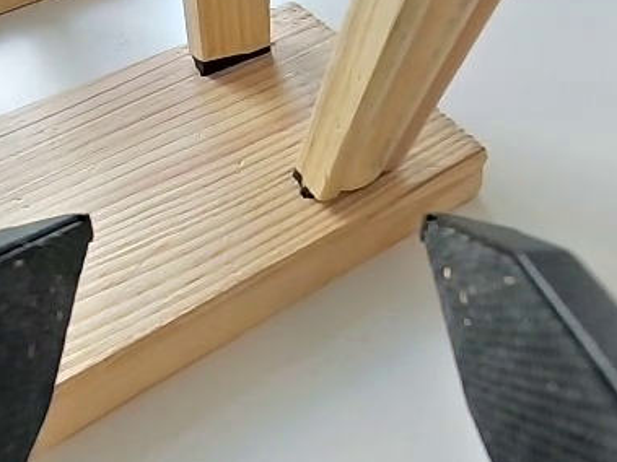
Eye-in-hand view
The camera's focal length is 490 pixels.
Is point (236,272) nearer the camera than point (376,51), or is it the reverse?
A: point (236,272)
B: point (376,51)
B
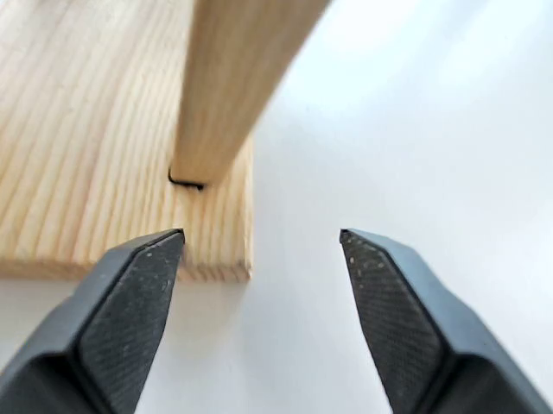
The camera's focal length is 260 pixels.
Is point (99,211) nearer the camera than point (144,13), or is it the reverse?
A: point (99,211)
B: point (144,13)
A
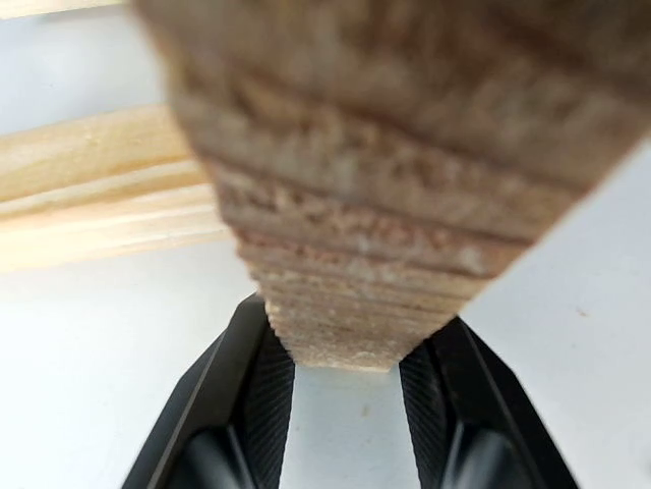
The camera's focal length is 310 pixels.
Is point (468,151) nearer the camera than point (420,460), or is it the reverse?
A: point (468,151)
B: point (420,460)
A
